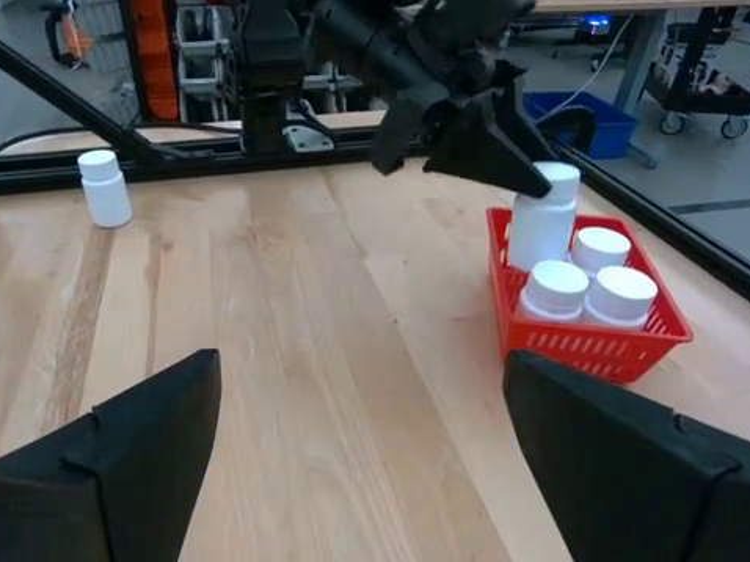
Q: To bring the small white cylinder at (551, 295) and the gripper together by moving only the gripper, which way should it go in the camera view: right or left?
A: right
Q: Is there more horizontal room between the basket at (611, 352) and the right edge of the photo than between it and the left edge?
A: no
